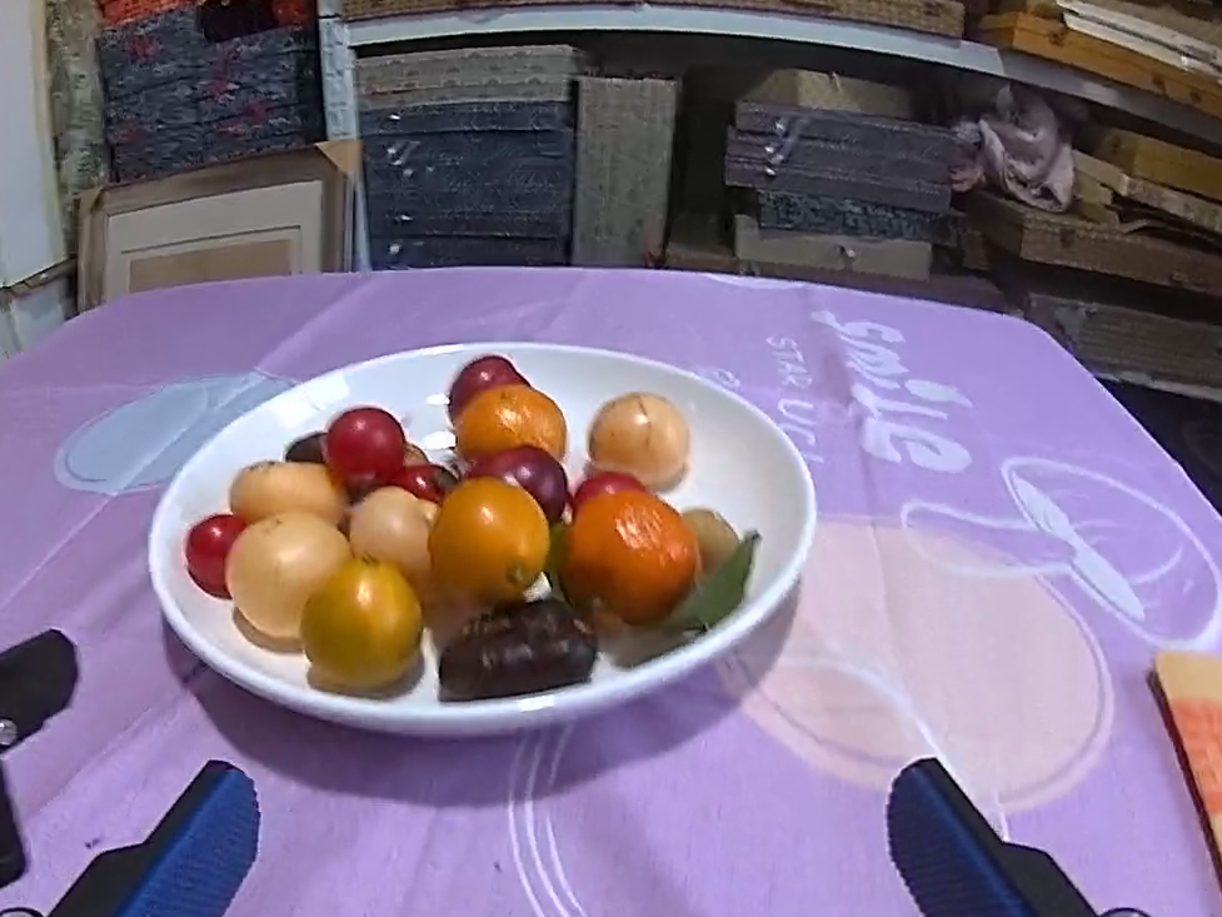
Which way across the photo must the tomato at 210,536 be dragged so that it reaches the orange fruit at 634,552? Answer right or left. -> Right.
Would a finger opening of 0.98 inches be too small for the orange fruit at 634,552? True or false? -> True.
